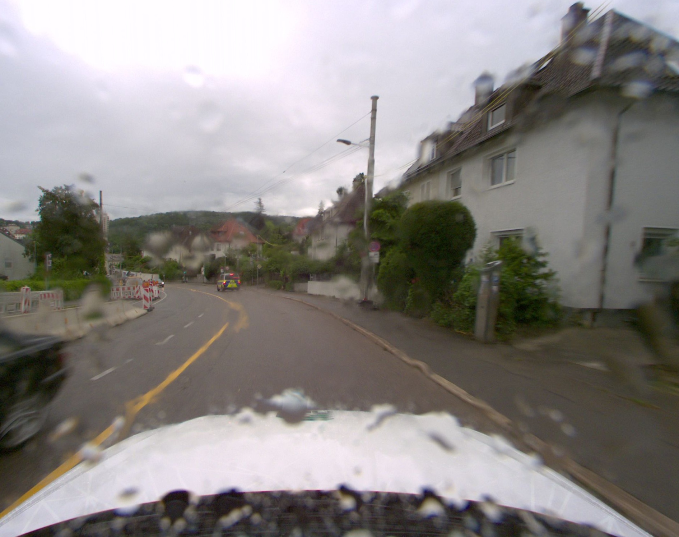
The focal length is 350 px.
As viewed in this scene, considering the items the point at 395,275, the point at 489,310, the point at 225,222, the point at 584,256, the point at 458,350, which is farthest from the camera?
the point at 225,222

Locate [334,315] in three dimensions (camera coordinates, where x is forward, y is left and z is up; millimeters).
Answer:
(12935, 271, -1736)

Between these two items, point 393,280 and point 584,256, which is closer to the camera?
point 584,256

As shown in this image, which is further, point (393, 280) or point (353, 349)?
point (393, 280)

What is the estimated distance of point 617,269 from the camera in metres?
10.2

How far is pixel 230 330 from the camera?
33.5 ft

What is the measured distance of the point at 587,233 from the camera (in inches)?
392

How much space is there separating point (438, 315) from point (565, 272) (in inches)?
137

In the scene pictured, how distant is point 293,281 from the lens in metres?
33.0

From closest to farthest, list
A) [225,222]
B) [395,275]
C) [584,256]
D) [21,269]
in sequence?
[584,256] → [395,275] → [21,269] → [225,222]

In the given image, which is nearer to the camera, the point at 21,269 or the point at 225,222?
the point at 21,269

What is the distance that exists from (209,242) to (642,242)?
71.5 meters

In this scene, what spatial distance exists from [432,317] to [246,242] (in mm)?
58248

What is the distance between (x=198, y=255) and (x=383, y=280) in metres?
70.4

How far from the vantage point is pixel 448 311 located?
10225mm

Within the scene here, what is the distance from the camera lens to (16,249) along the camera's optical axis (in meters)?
43.6

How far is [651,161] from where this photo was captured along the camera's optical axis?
10.3 metres

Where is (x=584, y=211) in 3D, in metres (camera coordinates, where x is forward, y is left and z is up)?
(9.94, -6.27, 1.46)

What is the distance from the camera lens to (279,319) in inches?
490

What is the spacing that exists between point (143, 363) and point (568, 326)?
9804mm

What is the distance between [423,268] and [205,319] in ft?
26.9

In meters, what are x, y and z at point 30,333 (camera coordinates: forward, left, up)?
(3.52, 3.49, -0.72)

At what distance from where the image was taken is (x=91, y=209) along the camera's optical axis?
4894 centimetres
